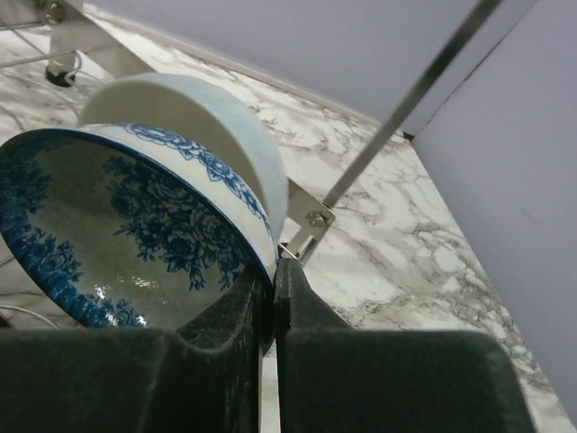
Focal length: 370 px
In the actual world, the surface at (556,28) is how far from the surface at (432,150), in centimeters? 24.3
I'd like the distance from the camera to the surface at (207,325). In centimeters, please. 8.1
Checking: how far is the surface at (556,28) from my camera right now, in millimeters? 515
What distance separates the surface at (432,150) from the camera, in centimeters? 67.0
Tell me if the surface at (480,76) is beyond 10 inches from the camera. yes
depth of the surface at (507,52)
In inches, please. 22.6
